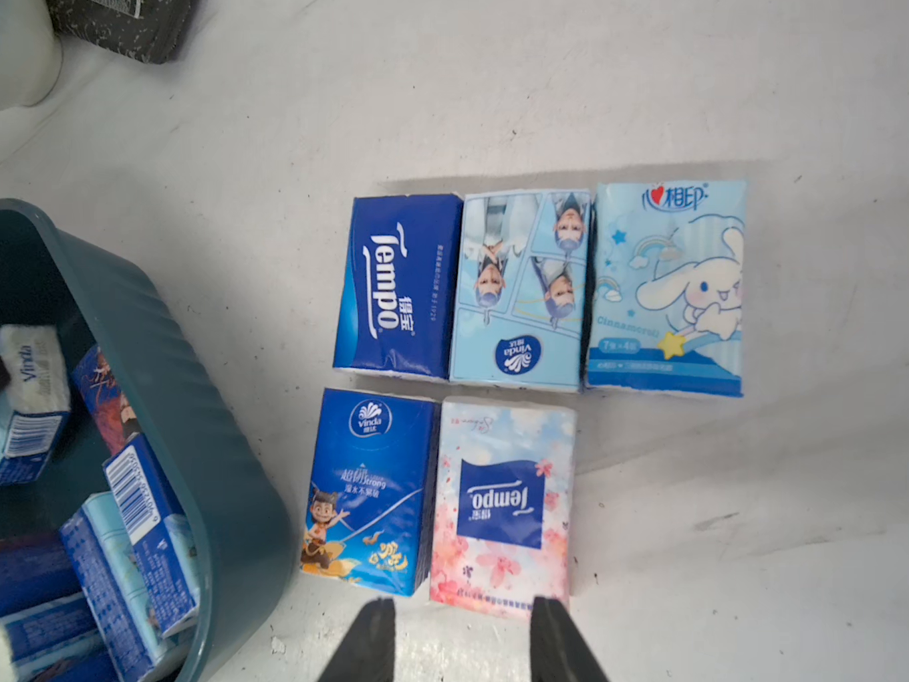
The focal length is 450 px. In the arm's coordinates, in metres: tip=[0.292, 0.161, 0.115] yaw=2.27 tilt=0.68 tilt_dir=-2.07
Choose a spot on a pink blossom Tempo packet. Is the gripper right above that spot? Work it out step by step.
Pink blossom Tempo packet: pixel (503, 487)
Going straight down, the gripper lands at: (520, 550)
Offset right in the image ≈ -0.007 m
Offset up in the image ≈ 0.021 m
Image right, in the arm's axes = (cos(yaw), sin(yaw)) = (cos(2.27), sin(2.27)) = (-0.644, 0.765)
Image up, in the arm's axes = (-sin(yaw), cos(yaw)) = (-0.765, -0.644)
Move = offset right · image right + offset up · image up = -0.007 · (-0.644, 0.765) + 0.021 · (-0.765, -0.644) = (-0.012, -0.019) m
Target = tip + move = (0.292, 0.161) + (-0.012, -0.019) = (0.280, 0.142) m
Distance to move = √((-0.012)² + (-0.019)²) = 0.022 m
Lined up (within 0.02 m)? 0.022 ≥ 0.02, so no
